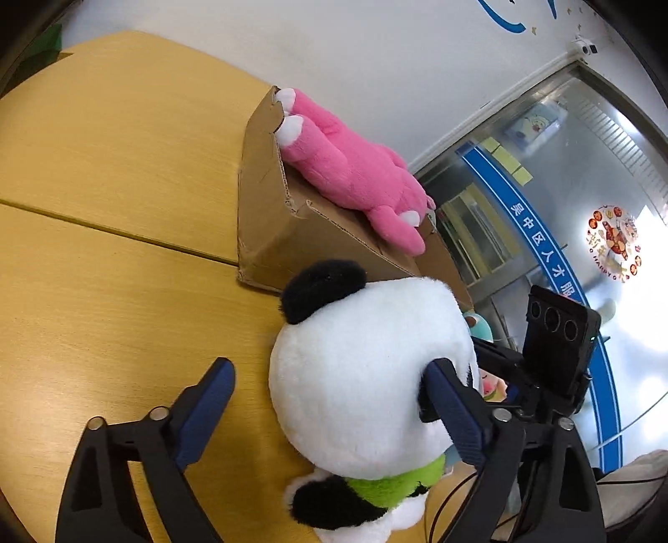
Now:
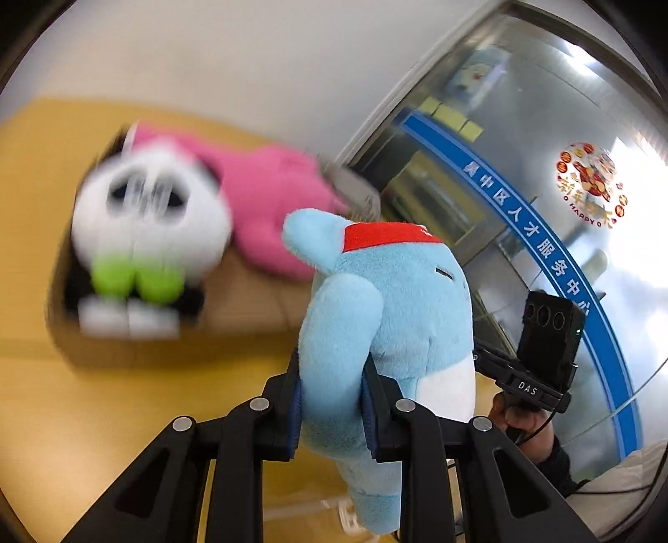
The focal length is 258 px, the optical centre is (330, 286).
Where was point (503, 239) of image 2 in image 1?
[533, 275]
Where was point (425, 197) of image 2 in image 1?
[472, 225]
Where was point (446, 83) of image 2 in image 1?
[507, 127]
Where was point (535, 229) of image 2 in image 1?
[562, 271]
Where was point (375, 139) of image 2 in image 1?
[436, 163]
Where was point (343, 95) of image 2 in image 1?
[419, 116]
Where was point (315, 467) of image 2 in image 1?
hidden
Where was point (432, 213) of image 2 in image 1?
[476, 239]
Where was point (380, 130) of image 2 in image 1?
[442, 156]
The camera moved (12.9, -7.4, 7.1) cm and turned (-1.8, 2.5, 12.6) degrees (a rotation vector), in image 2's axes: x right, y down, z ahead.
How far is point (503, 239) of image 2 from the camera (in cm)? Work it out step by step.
Match in image 1: (533, 275)
Lens distortion: too large to triangulate
Depth by eye ≈ 72.9 cm
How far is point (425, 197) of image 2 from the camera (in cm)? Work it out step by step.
Match in image 1: (472, 225)
Lens distortion: too large to triangulate
Depth by eye ≈ 93.3 cm
